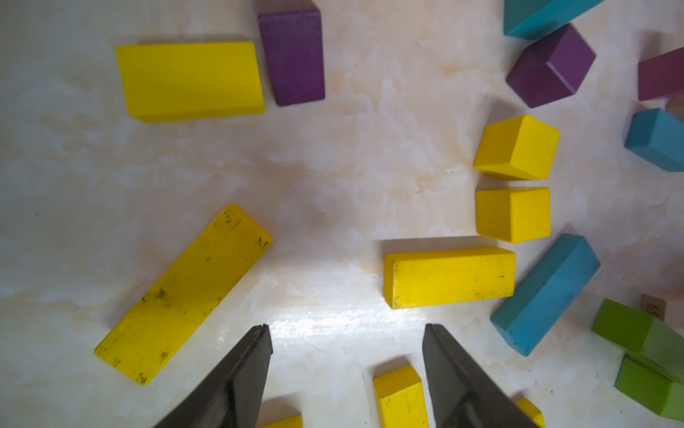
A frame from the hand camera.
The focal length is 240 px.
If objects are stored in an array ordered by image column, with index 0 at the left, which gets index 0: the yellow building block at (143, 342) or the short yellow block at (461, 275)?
the yellow building block

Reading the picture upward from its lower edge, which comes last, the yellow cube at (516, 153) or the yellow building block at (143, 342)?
the yellow cube

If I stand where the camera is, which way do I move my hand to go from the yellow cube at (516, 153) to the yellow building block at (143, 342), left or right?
left

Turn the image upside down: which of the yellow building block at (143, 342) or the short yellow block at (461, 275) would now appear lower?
the short yellow block

